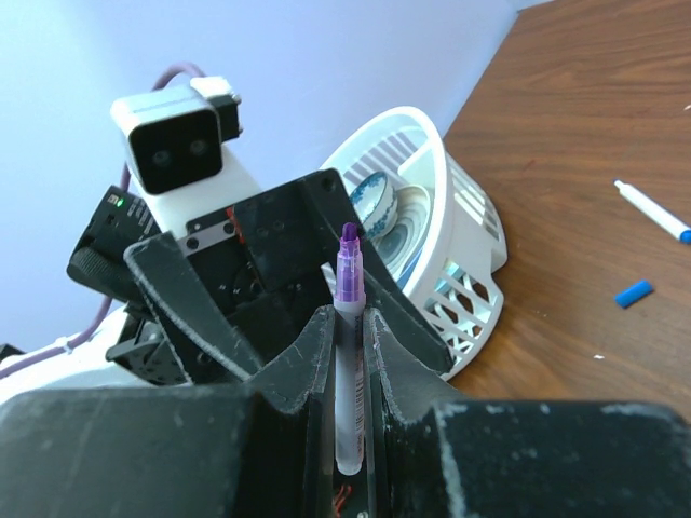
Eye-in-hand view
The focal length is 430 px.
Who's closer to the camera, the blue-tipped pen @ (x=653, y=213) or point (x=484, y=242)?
the blue-tipped pen @ (x=653, y=213)

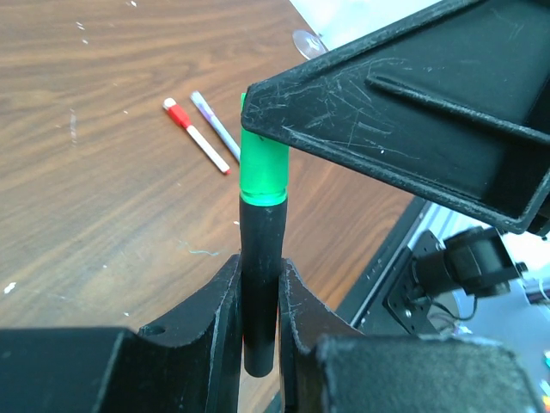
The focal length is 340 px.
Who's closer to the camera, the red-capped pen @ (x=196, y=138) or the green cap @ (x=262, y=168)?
the green cap

